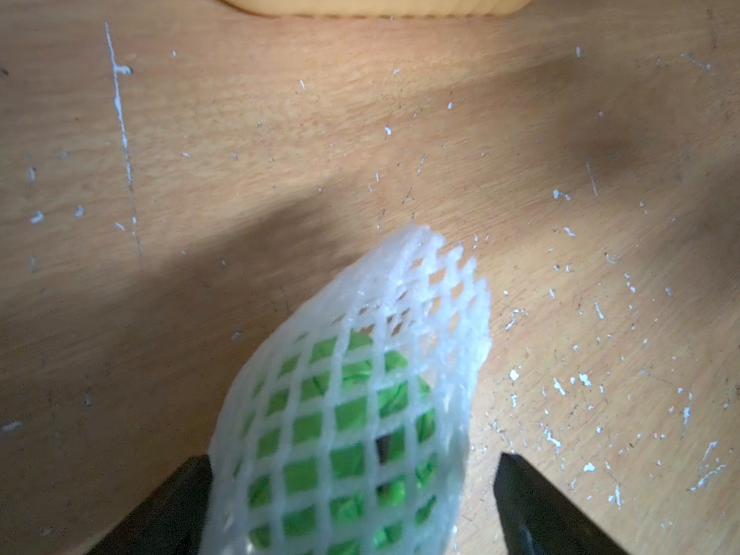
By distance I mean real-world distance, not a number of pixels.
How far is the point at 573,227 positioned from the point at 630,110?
127 mm

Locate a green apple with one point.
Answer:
(352, 414)

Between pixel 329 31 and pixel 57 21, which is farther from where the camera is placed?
pixel 329 31

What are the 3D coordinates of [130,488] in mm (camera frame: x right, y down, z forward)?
(-84, 70, 107)

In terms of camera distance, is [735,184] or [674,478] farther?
[735,184]

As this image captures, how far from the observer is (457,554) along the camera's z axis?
163 millimetres

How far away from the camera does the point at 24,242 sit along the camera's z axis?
103 millimetres

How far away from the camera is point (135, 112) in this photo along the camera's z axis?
0.122m

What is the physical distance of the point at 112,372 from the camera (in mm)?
109

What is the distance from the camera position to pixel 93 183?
0.114 meters

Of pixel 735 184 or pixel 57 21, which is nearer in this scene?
pixel 57 21

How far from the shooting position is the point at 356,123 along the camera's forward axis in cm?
16.6

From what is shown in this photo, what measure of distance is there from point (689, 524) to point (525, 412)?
18.4cm

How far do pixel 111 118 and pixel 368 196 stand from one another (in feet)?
0.354

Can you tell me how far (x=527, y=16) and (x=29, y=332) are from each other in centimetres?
31.5

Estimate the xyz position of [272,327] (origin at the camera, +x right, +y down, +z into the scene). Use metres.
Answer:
(-0.041, 0.020, 0.136)

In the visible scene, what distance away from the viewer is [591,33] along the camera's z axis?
26.8 cm

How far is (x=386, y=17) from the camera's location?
0.179 metres
